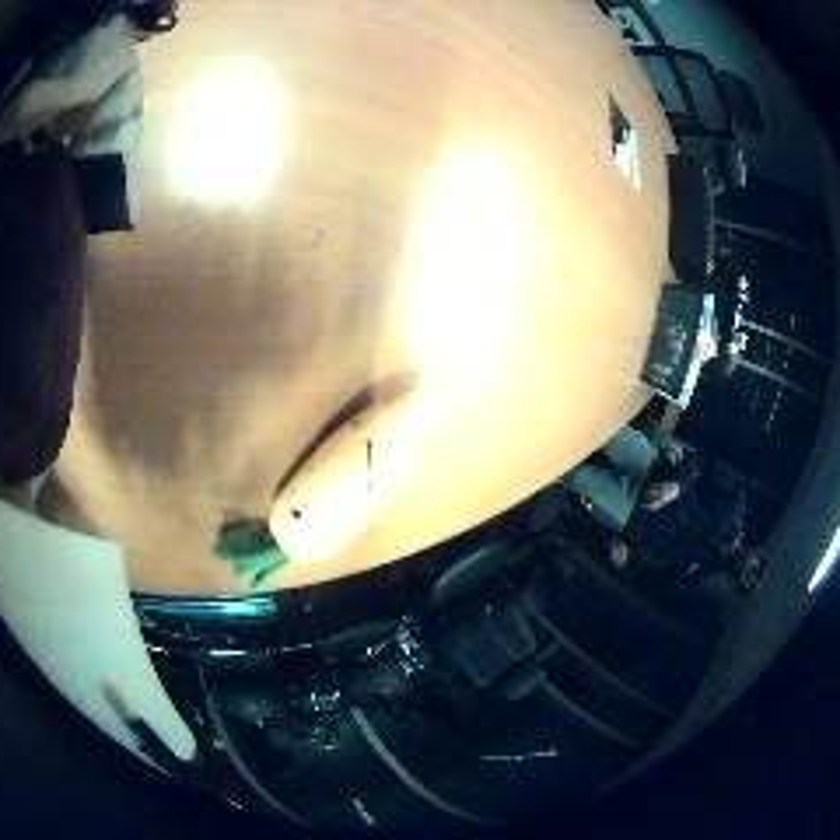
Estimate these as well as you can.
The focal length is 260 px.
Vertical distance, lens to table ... 16.3 cm
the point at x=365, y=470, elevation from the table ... 5.4 cm
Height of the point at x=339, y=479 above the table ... 4.9 cm
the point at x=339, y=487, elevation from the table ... 5.1 cm
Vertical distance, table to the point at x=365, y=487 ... 5.7 cm
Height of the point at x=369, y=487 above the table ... 5.7 cm
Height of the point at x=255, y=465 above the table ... 0.0 cm
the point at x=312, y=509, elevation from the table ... 4.9 cm
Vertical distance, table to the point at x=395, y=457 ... 5.6 cm
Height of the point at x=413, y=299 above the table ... 0.0 cm
